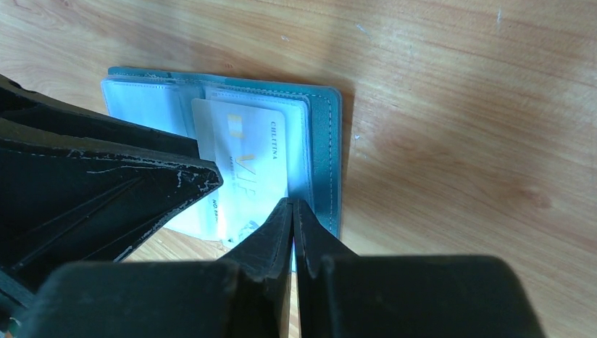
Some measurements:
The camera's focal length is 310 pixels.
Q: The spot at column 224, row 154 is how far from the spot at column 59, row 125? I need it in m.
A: That's roughly 0.069 metres.
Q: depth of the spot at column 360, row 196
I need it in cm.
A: Its depth is about 13.6 centimetres.
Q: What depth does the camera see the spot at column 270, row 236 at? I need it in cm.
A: It's roughly 9.5 centimetres from the lens.
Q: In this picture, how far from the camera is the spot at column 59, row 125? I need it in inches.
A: Around 5.0 inches.
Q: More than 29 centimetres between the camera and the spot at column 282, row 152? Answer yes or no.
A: no
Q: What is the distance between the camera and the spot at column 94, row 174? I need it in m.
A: 0.114 metres or so.
